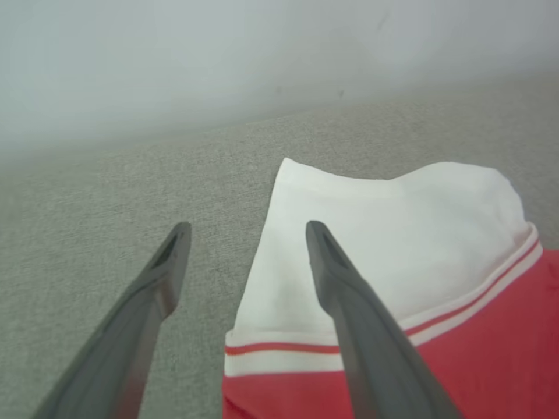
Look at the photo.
For the spot at (156, 84) versus the spot at (475, 107), the deeper object is the spot at (156, 84).
The estimated depth of the spot at (36, 298) from the camera is 12.7 centimeters.
The distance from the camera to the spot at (372, 25) is 35.1 centimeters.
Comparing how far the spot at (117, 46) and the spot at (193, 149) are from the camera, the farther is the spot at (117, 46).
The depth of the spot at (263, 95) is 37.3 centimeters.
A string stretched from the spot at (117, 46) to the spot at (156, 84) would measure 5.3 centimeters.
